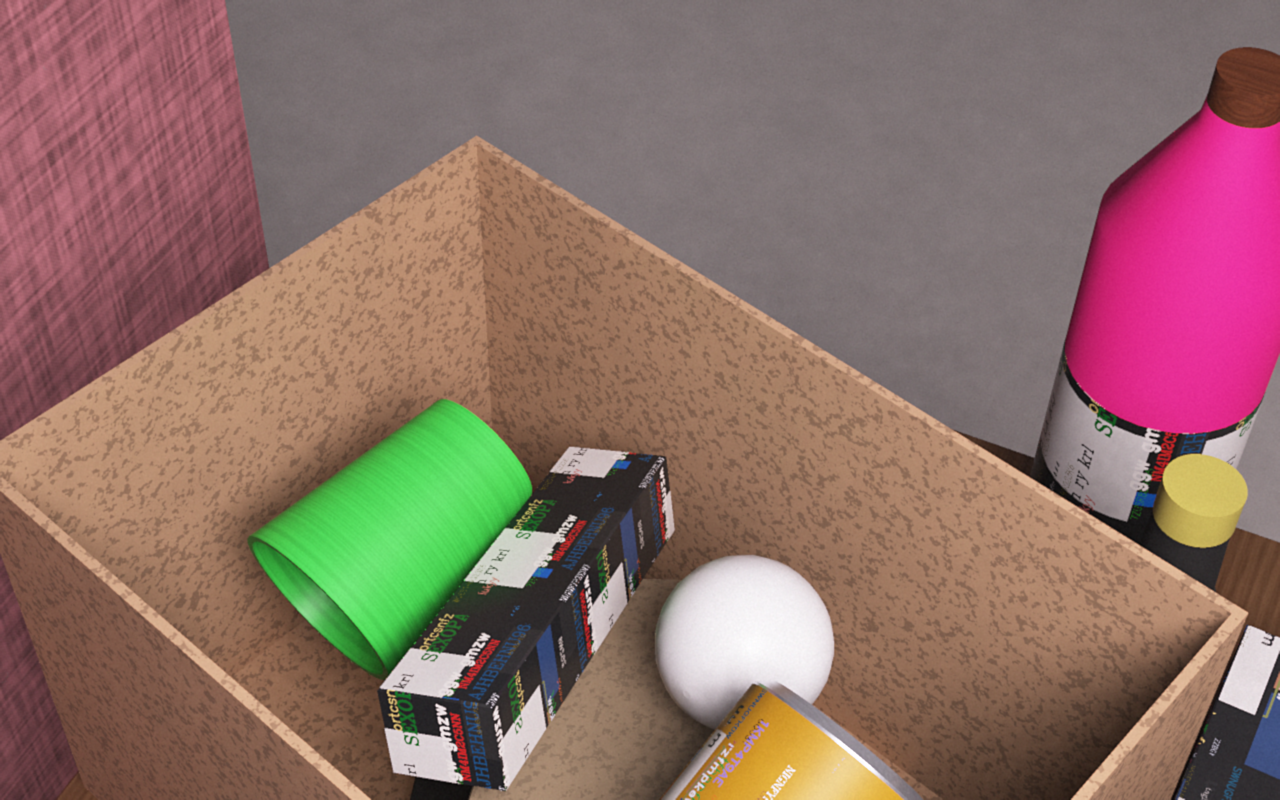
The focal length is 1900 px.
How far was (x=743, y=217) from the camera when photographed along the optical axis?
2129 mm

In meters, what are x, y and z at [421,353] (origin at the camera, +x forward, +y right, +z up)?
(0.874, -0.101, 0.021)

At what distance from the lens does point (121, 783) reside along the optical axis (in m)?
0.800

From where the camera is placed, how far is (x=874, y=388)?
2.386 ft

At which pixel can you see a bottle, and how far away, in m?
(1173,306), 0.755 m

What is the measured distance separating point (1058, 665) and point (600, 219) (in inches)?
10.19

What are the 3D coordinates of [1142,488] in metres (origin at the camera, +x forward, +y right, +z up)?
(0.831, 0.220, -0.039)

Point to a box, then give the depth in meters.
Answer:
(527, 620), 0.709 meters

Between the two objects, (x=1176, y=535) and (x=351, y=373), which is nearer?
(x=1176, y=535)

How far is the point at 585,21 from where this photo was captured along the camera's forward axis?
237.8 cm

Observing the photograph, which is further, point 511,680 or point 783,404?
point 783,404

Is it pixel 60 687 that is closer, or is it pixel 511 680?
pixel 511 680

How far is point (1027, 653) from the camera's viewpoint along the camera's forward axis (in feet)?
2.461

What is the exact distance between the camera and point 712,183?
7.113 ft

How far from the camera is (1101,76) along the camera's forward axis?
2321mm

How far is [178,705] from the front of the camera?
676 mm

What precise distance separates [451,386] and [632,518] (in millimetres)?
166

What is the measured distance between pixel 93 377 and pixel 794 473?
18.03 inches

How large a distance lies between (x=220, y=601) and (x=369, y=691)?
84 mm
